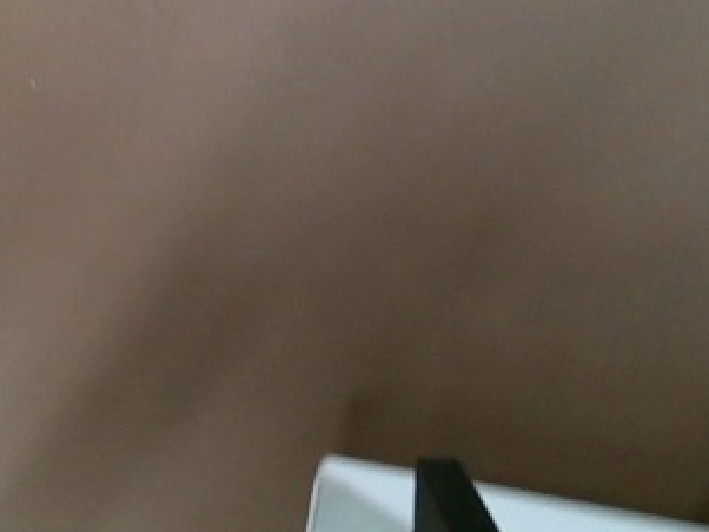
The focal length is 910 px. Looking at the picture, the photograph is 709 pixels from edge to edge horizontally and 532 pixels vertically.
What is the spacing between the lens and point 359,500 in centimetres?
33.1

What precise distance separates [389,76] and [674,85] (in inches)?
4.31

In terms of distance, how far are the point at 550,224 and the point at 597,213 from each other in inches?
0.74

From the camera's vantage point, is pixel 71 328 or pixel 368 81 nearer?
pixel 368 81

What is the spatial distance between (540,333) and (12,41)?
0.829 ft

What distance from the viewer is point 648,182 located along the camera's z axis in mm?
380

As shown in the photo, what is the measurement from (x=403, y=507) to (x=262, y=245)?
120 mm

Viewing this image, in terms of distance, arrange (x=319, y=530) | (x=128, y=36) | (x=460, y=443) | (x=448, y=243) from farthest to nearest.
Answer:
(x=460, y=443) → (x=448, y=243) → (x=128, y=36) → (x=319, y=530)

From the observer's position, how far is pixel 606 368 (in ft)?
1.322

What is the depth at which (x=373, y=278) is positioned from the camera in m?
0.392

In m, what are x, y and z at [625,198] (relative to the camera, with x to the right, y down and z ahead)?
(0.106, -0.028, 0.382)

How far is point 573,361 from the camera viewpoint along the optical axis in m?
0.402

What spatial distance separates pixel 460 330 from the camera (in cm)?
39.9

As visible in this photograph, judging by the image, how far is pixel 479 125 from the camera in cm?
37.3

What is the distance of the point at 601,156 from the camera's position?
1.238 feet

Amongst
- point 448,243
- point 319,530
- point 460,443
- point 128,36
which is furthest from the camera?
point 460,443

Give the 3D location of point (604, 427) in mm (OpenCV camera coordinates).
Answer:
(102, 65, 411)

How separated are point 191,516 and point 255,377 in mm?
75

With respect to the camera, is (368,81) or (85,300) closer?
(368,81)

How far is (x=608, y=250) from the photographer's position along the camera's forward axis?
38.9 centimetres

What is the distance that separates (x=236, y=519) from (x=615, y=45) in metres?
0.260

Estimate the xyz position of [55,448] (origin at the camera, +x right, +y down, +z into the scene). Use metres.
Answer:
(-0.137, 0.084, 0.415)
